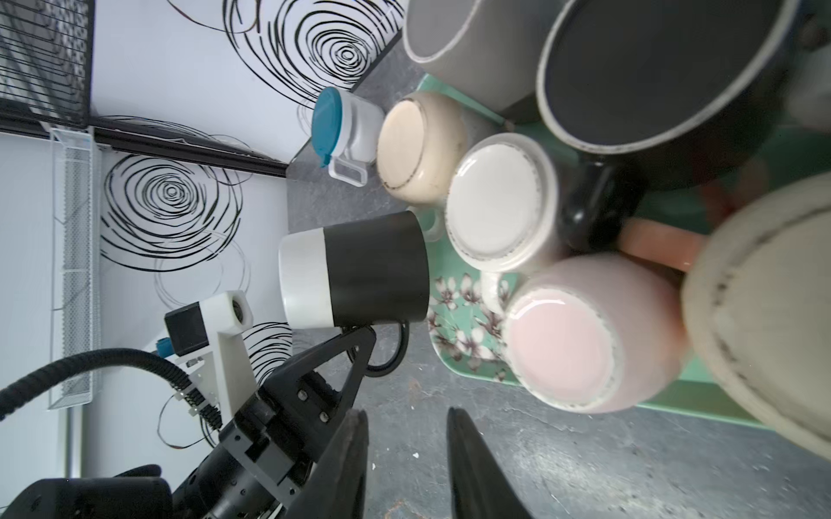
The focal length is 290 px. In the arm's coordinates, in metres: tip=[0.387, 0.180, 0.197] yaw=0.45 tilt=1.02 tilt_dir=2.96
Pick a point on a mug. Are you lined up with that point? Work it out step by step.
Mug: pixel (509, 182)
Where the gripper would land if lowered vertically: (528, 373)
Offset right in the image ≈ -0.018 m
Offset up in the image ≈ 0.096 m
Image right, in the arm's axes = (cos(yaw), sin(yaw)) = (cos(0.45), sin(0.45)) = (0.900, 0.435)
Image up, in the arm's axes = (-sin(yaw), cos(yaw)) = (-0.435, 0.900)
Move = offset right · image right + offset up · image up = -0.018 · (0.900, 0.435) + 0.096 · (-0.435, 0.900) = (-0.058, 0.079) m
Goal = tip + move = (0.387, 0.180) + (-0.058, 0.079) = (0.329, 0.259) m
Distance to move = √((-0.058)² + 0.079²) = 0.098 m
Lined up (within 0.02 m)? 0.098 ≥ 0.02, so no
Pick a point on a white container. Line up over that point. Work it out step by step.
White container: pixel (347, 121)
Where the gripper would land if lowered vertically: (528, 373)
Offset right in the image ≈ -0.256 m
Offset up in the image ≈ 0.231 m
Image right, in the arm's axes = (cos(yaw), sin(yaw)) = (cos(0.45), sin(0.45)) = (0.900, 0.435)
Image up, in the arm's axes = (-sin(yaw), cos(yaw)) = (-0.435, 0.900)
Move = offset right · image right + offset up · image up = -0.256 · (0.900, 0.435) + 0.231 · (-0.435, 0.900) = (-0.331, 0.097) m
Goal = tip + move = (0.387, 0.180) + (-0.331, 0.097) = (0.056, 0.277) m
Distance to move = √((-0.331)² + 0.097²) = 0.345 m
Lined up before the move (within 0.02 m)? 0.345 ≥ 0.02, so no
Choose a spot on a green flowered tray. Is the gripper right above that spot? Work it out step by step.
Green flowered tray: pixel (682, 213)
Where the gripper would land if lowered vertically: (528, 373)
Offset right in the image ≈ 0.044 m
Offset up in the image ≈ 0.080 m
Image right, in the arm's axes = (cos(yaw), sin(yaw)) = (cos(0.45), sin(0.45)) = (0.900, 0.435)
Image up, in the arm's axes = (-sin(yaw), cos(yaw)) = (-0.435, 0.900)
Move = offset right · image right + offset up · image up = 0.044 · (0.900, 0.435) + 0.080 · (-0.435, 0.900) = (0.005, 0.091) m
Goal = tip + move = (0.387, 0.180) + (0.005, 0.091) = (0.392, 0.271) m
Distance to move = √(0.005² + 0.091²) = 0.091 m
Lined up (within 0.02 m)? 0.091 ≥ 0.02, so no
